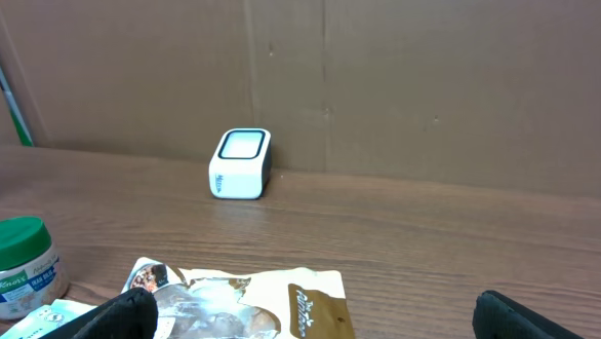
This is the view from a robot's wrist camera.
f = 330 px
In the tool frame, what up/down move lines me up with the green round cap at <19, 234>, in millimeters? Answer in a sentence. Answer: The up/down offset of the green round cap at <19, 234> from the tool axis, in the gripper's own frame, is 107 millimeters down.
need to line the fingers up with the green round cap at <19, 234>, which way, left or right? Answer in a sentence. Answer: To bring the tool in line with the green round cap at <19, 234>, nudge it left.
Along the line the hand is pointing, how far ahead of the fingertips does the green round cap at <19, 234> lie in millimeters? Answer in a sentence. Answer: Along the tool axis, the green round cap at <19, 234> sits beyond the tool tip by 197 millimeters.
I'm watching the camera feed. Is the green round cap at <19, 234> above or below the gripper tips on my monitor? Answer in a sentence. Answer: In the shot, the green round cap at <19, 234> is above the gripper tips.
